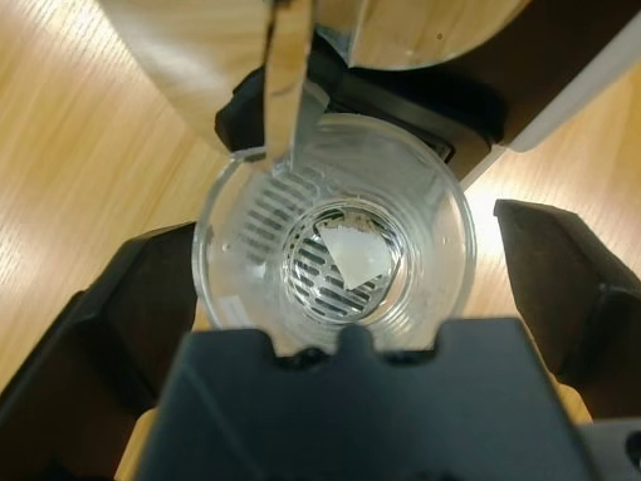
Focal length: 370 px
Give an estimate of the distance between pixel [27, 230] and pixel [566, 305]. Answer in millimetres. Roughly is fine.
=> That's roughly 267mm.
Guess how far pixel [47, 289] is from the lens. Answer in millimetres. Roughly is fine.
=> Approximately 220mm.
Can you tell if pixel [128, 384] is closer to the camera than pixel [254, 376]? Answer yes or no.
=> No.
